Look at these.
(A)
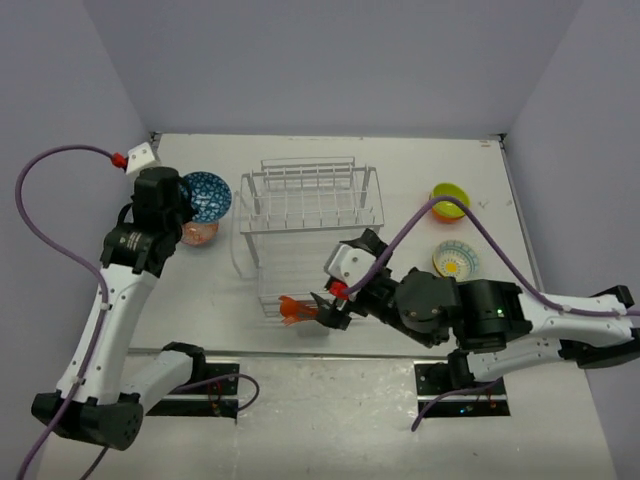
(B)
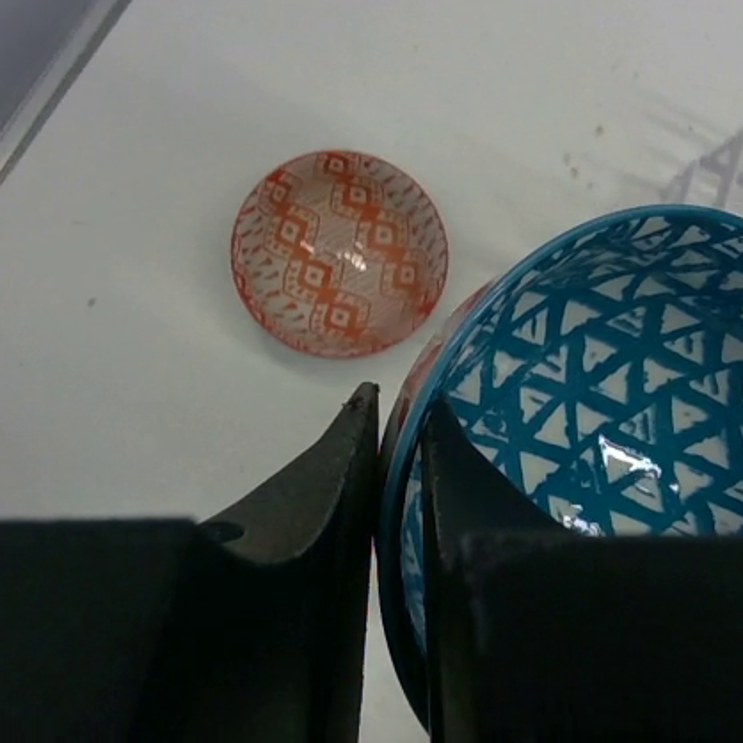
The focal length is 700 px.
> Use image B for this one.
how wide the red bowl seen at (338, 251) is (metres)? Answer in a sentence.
My estimate is 0.117 metres.
